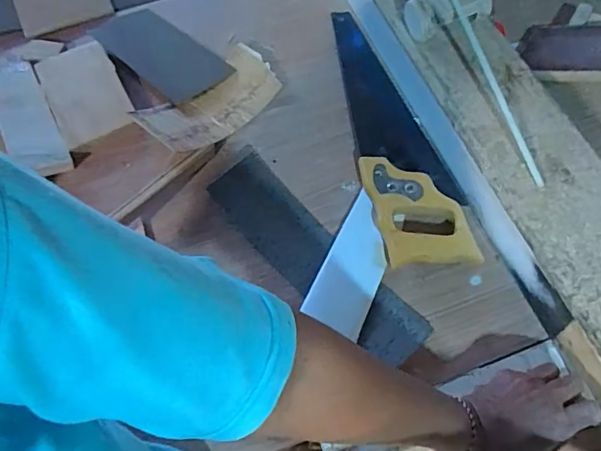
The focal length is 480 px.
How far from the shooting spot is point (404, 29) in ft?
1.887

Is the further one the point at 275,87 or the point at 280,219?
the point at 275,87

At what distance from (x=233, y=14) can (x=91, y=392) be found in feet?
2.151

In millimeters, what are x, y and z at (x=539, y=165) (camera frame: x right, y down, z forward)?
(244, -61, 475)

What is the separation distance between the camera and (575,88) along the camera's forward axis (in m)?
0.581

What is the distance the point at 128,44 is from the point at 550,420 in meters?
0.686

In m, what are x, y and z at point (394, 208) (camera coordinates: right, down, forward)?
(0.102, -0.018, 0.518)

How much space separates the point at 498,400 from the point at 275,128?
0.395 meters

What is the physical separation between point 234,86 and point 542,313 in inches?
18.29

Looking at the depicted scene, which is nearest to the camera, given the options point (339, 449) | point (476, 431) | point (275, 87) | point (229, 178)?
point (476, 431)

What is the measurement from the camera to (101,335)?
177 mm

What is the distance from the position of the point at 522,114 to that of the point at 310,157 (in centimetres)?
24.6

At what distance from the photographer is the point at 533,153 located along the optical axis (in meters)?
0.482

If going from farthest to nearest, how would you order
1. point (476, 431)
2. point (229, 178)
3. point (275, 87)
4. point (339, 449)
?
1. point (275, 87)
2. point (229, 178)
3. point (339, 449)
4. point (476, 431)

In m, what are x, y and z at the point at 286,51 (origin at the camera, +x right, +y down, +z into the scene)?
(-0.019, -0.244, 0.672)

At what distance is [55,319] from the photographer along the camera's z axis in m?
0.164

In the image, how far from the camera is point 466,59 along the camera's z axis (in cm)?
54.9

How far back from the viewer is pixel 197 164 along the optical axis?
22.75 inches

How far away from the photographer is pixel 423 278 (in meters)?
0.502

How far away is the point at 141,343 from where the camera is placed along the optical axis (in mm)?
189

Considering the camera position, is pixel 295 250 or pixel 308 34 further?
pixel 308 34

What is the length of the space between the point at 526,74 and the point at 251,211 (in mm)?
351

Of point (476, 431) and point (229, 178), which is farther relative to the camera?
point (229, 178)
